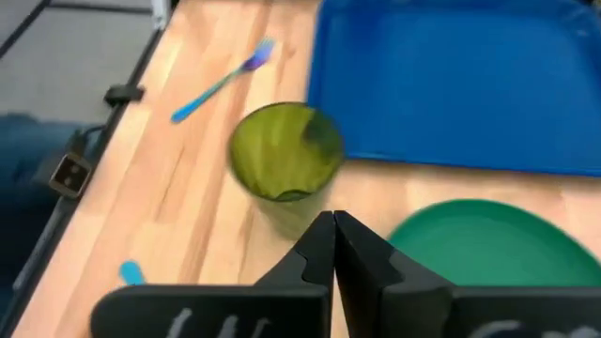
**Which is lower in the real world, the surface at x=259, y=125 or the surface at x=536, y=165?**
surface at x=536, y=165

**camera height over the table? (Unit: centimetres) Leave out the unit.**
34.4

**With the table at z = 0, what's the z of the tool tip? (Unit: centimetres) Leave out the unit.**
23.8

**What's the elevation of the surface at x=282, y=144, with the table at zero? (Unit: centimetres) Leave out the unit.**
11.5

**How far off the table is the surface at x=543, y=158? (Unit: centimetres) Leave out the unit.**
0.0

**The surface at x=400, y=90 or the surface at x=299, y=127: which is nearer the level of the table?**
surface at x=400, y=90

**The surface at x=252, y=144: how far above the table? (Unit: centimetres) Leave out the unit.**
13.2

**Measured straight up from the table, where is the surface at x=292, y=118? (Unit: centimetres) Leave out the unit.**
14.1

